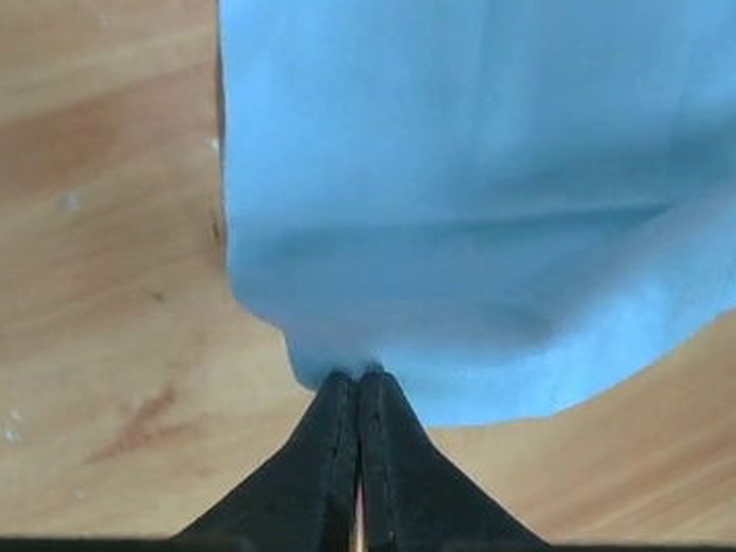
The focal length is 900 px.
camera depth of the cloth at x=509, y=143 (inches) = 8
point x=441, y=495-point x=646, y=410 closer to camera = point x=441, y=495
point x=557, y=145 z-depth (inches) = 8
closest between point x=158, y=240 and point x=612, y=187 = point x=158, y=240
point x=131, y=29 camera range (inches) = 6
